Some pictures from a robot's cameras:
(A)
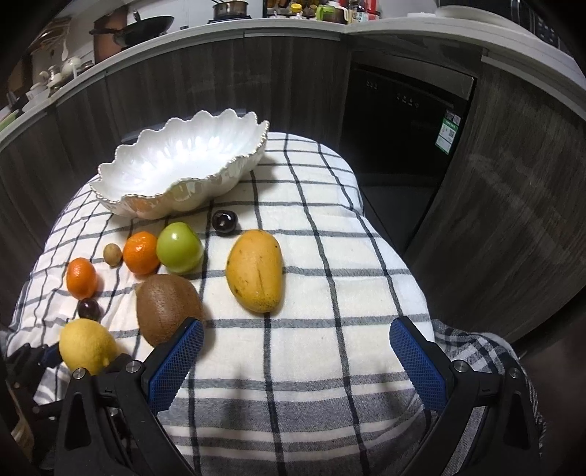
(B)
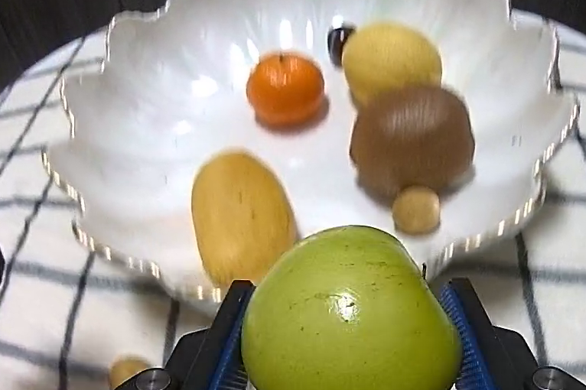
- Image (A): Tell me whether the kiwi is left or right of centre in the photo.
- Left.
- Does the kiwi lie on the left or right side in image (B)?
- Right.
